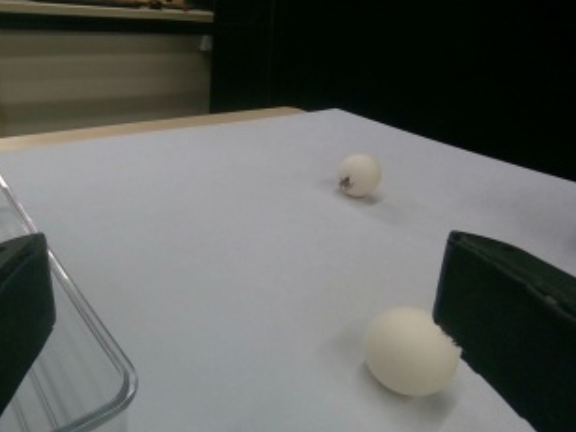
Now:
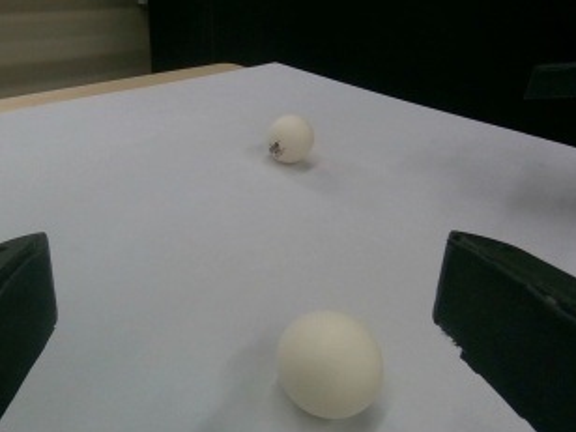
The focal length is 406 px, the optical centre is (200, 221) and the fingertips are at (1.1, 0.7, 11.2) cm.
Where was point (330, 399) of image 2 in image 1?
[411, 378]
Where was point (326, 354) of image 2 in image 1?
[409, 338]
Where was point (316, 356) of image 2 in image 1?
[401, 340]
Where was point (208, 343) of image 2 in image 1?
[299, 332]
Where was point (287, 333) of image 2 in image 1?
[372, 325]
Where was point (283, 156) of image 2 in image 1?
[352, 189]
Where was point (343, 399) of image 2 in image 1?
[422, 379]
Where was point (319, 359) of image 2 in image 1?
[403, 342]
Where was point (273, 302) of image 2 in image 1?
[352, 307]
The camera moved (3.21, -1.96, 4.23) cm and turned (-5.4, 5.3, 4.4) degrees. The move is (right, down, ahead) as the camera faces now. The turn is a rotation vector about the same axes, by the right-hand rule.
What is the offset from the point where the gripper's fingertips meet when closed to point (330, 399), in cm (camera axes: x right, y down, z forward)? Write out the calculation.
Same point in image 1: (411, 378)
Lens distortion: small
Without the rotation = (411, 378) rotated by (5.4, -5.3, -4.4) degrees = (369, 316)
Disparity in y = 316 - 399 = -83 px
Pixels from centre = 316 - 221 = 95 px
Depth = (focal length · move down - pixels from centre · move ahead) / disparity = (406 · (-1.96) - 95 · 4.23) / (-83) = (-795.76 - 401.85) / (-83) = -1197.61 / (-83) = 14.4 cm
Right of the camera = (x - centre x) · depth / focal length = (330 - 200) · 14.4 / 406 = 4.6 cm
Down from the camera = (y - centre y) · depth / focal length = (399 - 221) · 14.4 / 406 = 6.3 cm
Offset = (right, down, depth) - fingertips = (4.6, 6.3, 14.4) - (1.1, 0.7, 11.2) = (3.5, 5.6, 3.2) cm
Between the fingers? no
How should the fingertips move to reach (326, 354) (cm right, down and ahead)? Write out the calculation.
Same point in image 1: (409, 338)
Lens distortion: small
Without the rotation = (409, 338) rotated by (5.4, -5.3, -4.4) degrees = (366, 280)
Disparity in y = 280 - 354 = -74 px
Pixels from centre = 280 - 221 = 59 px
Depth = (focal length · move down - pixels from centre · move ahead) / disparity = (406 · (-1.96) - 59 · 4.23) / (-74) = (-795.76 - 249.57) / (-74) = -1045.33 / (-74) = 14.1 cm
Right of the camera = (x - centre x) · depth / focal length = (326 - 200) · 14.1 / 406 = 4.4 cm
Down from the camera = (y - centre y) · depth / focal length = (354 - 221) · 14.1 / 406 = 4.6 cm
Offset = (right, down, depth) - fingertips = (4.4, 4.6, 14.1) - (1.1, 0.7, 11.2) = (3.3, 3.9, 2.9) cm
Between the fingers? no
